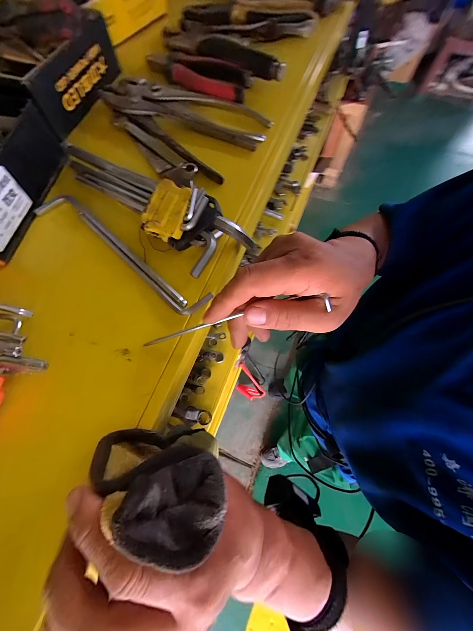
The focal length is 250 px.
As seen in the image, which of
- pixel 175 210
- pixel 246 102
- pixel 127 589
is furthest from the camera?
pixel 246 102

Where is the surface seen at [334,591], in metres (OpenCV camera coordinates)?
(0.082, 0.229, 0.205)

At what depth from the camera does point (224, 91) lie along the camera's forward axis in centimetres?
29.4

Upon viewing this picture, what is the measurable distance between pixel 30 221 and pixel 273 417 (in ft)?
4.431

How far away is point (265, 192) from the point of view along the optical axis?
288mm

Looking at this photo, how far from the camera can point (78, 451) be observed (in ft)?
0.552

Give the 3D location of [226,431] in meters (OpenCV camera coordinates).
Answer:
(-0.055, 0.626, 1.332)

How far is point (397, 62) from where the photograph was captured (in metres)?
1.686

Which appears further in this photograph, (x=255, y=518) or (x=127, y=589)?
(x=255, y=518)

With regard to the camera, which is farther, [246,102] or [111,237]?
[246,102]

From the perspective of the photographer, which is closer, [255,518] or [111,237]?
[255,518]

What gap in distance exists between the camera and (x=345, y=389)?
38.5 centimetres

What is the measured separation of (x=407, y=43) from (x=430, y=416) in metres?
2.606

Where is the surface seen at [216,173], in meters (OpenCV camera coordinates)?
(-0.021, -0.146, 0.256)

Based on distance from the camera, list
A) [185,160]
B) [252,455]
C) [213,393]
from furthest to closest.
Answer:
[252,455] > [213,393] > [185,160]

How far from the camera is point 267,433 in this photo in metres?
1.324

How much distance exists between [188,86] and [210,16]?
16.0 centimetres

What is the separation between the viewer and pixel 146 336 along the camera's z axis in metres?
0.200

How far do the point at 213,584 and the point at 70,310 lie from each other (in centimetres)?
21.2

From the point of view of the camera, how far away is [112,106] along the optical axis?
0.285 meters

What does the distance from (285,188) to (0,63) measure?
80.3cm

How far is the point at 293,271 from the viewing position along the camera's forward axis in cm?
16.5

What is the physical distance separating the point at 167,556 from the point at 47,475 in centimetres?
11.1
